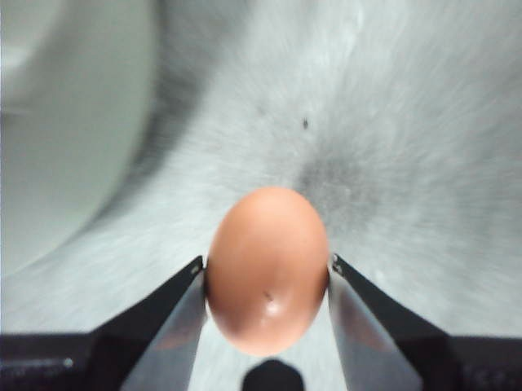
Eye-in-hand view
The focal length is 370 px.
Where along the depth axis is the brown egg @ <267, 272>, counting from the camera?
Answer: About 0.107 meters.
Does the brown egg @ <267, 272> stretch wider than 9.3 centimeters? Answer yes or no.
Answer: No.
